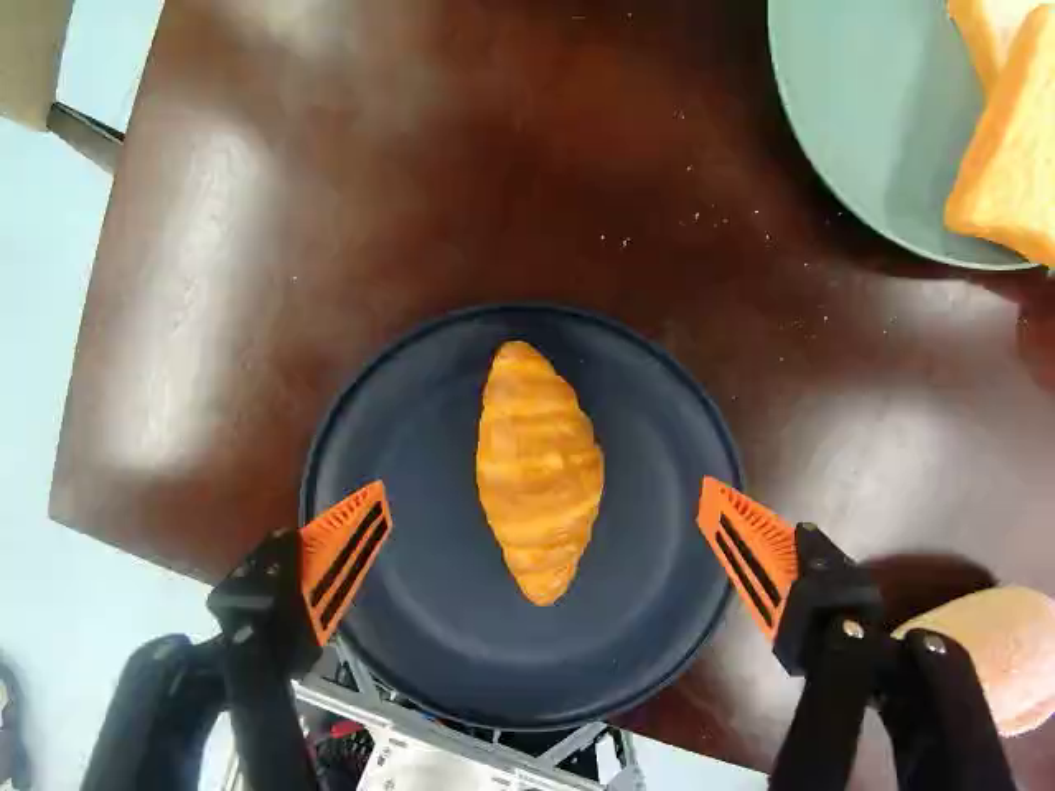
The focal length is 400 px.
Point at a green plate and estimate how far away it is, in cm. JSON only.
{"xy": [881, 91], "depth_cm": 20.4}
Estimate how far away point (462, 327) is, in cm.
21.4
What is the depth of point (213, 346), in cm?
23.0
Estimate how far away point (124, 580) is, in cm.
102.7
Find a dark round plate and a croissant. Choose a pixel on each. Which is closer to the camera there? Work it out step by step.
Dark round plate: pixel (440, 622), depth ≈ 24.6 cm
Croissant: pixel (539, 462), depth ≈ 18.4 cm
Depths: 18.4 < 24.6
Closer to the camera: croissant
